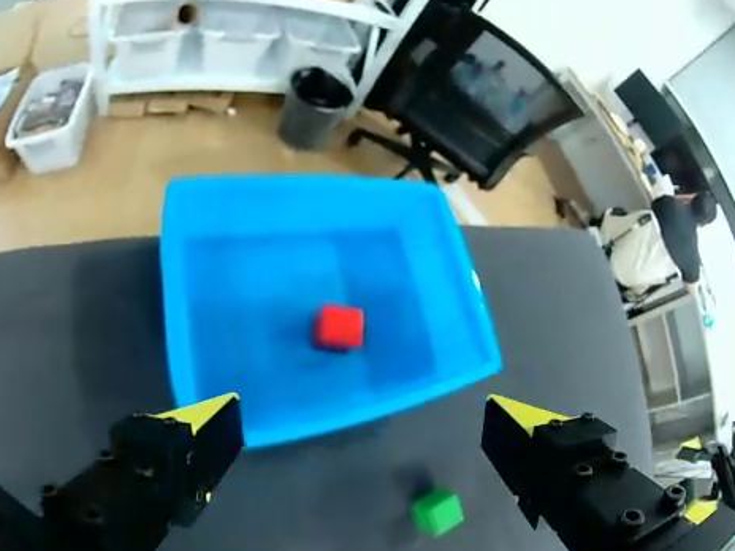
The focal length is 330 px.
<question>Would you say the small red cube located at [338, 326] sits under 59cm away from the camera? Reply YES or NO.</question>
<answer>YES</answer>
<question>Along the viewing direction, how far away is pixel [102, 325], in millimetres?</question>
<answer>187mm</answer>
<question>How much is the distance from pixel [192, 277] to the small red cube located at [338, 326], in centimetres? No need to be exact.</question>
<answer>12cm</answer>
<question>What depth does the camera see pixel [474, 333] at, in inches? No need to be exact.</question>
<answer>10in</answer>
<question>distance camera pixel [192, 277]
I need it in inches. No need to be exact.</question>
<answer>9in</answer>
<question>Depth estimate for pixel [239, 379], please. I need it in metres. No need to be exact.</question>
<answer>0.22m</answer>
